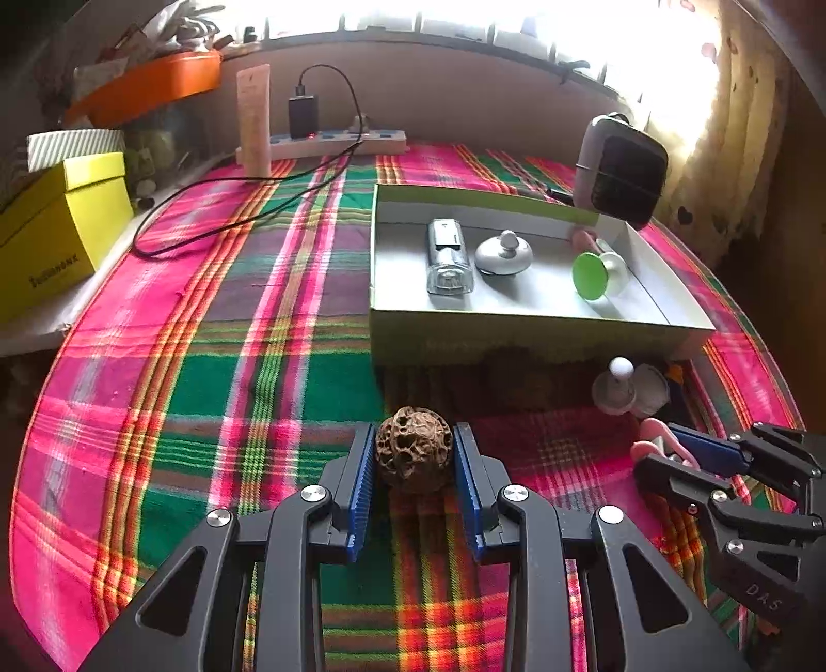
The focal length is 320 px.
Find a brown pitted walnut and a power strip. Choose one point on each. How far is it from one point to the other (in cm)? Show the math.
Brown pitted walnut: at (414, 442), depth ≈ 10.3 cm
Power strip: at (325, 143), depth ≈ 36.3 cm
Gap across the image ≈ 34.1 cm
Depth gap = 36.3 - 10.3 = 26.0 cm
Distance = √(gap across the image² + depth gap²) = √(34.1² + 26.0²) = 42.9 cm
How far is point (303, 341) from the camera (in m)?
0.158
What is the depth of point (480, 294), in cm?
19.2
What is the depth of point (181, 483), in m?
0.102
